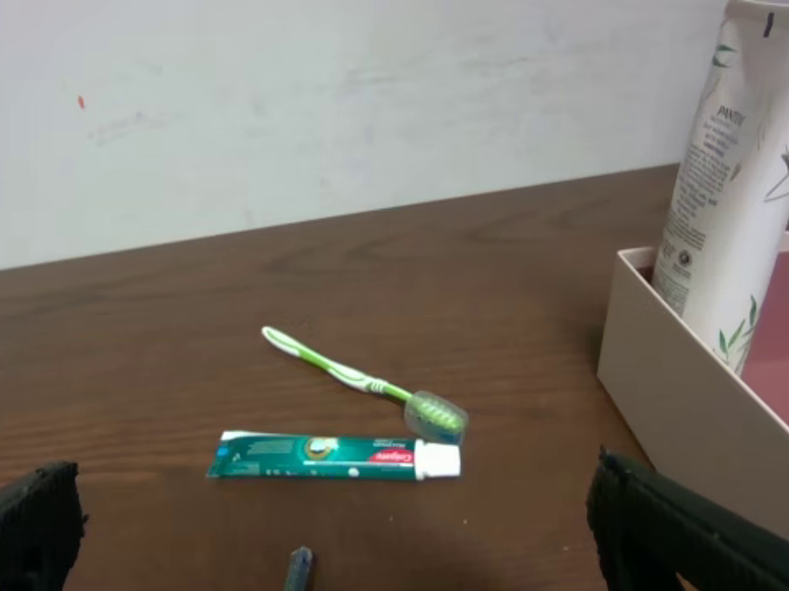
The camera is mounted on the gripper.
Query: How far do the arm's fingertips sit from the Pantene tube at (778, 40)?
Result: ~23.9 centimeters
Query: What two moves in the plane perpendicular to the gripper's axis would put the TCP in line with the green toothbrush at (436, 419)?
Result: 6.4 centimeters right, 12.6 centimeters down
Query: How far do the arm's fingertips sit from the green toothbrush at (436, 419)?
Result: ~22.4 centimeters
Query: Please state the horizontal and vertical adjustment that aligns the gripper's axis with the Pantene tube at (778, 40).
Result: 17.1 centimeters right, 7.1 centimeters up
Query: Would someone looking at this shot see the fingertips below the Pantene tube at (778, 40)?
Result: yes
